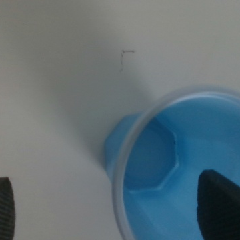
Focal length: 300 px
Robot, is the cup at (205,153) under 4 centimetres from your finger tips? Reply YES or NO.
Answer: NO
